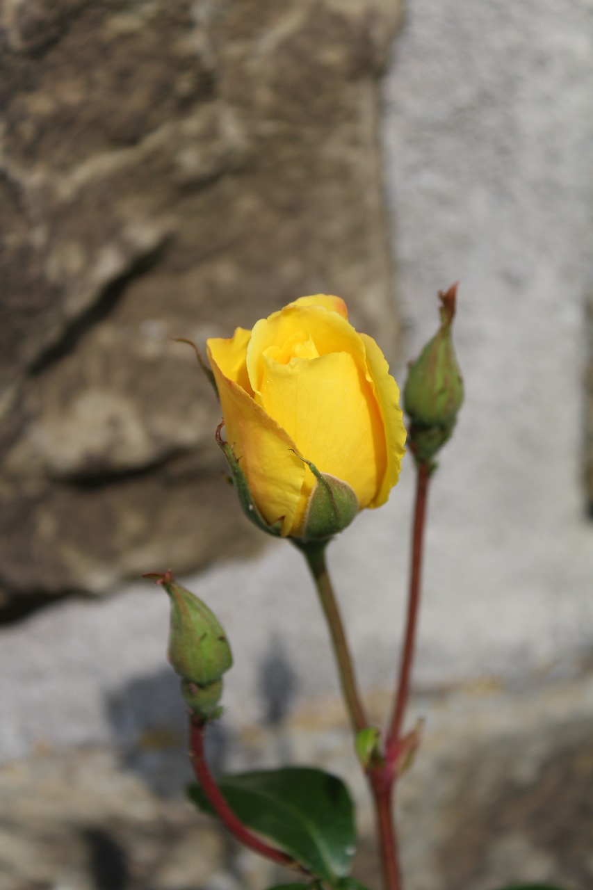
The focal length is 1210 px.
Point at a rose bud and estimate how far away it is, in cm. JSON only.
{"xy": [308, 418], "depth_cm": 23.6}
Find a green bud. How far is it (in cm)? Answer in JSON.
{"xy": [434, 387], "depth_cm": 27.3}
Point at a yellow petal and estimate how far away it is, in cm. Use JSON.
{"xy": [261, 451], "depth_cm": 23.4}
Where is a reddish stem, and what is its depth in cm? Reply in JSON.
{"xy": [412, 612], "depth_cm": 28.5}
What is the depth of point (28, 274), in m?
0.30
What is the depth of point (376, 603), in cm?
37.8
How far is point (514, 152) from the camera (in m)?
0.34
